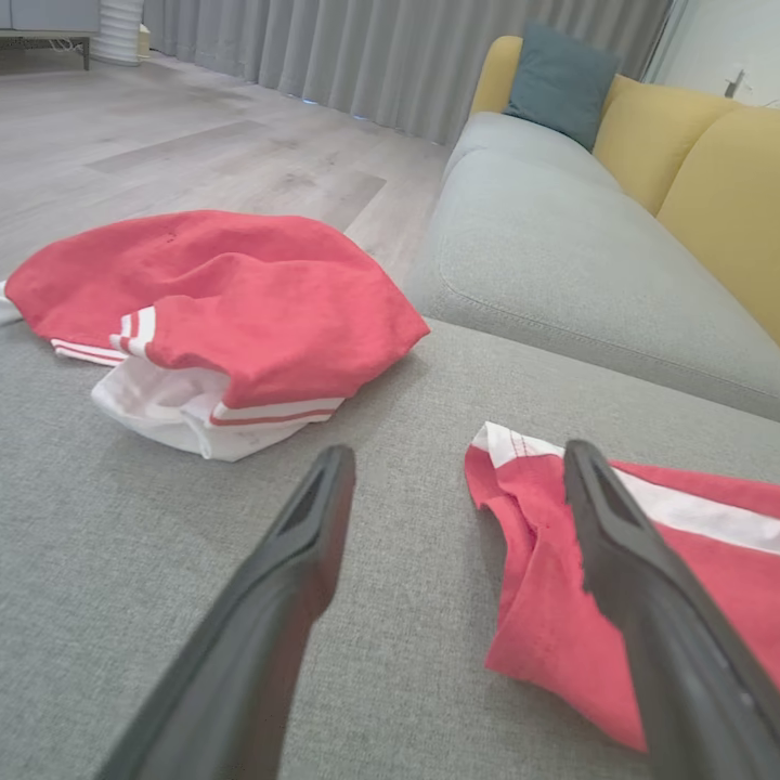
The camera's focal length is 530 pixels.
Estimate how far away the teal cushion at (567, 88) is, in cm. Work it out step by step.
Physical size ≈ 43.6 cm
Edges: (517, 67), (603, 103)
Apparent size = sqrt((603 - 517)^2 + (103 - 67)^2) = 93 px
Distance from the camera = focal length * physical size / apparent size = 530 * 43.6 / 93 = 248.5 cm
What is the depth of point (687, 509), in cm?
28.1
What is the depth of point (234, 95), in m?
2.829
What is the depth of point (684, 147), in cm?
151.7
